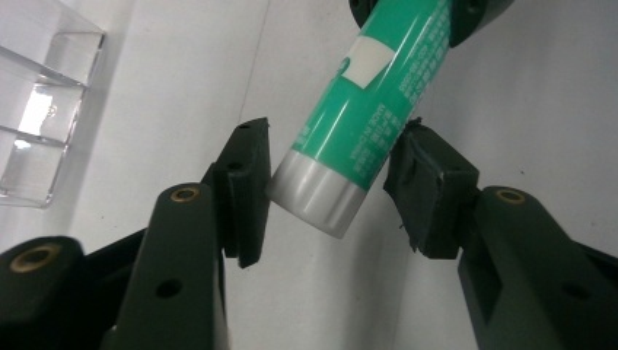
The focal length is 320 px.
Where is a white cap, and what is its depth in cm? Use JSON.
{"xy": [309, 190], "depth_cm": 8.1}
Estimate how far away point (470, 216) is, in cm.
7.0
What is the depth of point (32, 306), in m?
0.048
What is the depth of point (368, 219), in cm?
13.2
